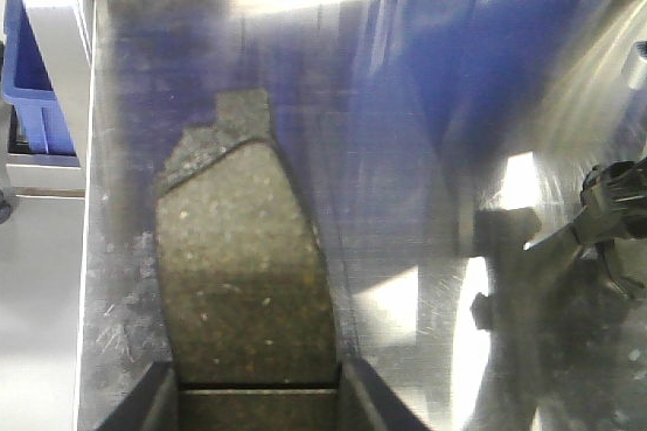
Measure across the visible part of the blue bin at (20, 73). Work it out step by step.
True size ≈ 20.7 cm
Edges: (4, 28), (50, 153)
Size in pixels = √((50 - 4)² + (153 - 28)²) = 133 px
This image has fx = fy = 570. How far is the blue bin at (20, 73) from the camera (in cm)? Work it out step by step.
Distance = focal length · true size / size in pixels = 570 · 20.7 / 133 = 88.7 cm
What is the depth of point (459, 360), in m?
0.406
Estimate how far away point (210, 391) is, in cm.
11.4
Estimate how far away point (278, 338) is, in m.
0.110
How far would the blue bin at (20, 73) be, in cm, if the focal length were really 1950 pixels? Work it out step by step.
Distance = focal length · true size / size in pixels = 1950 · 20.7 / 133 = 303.5 cm
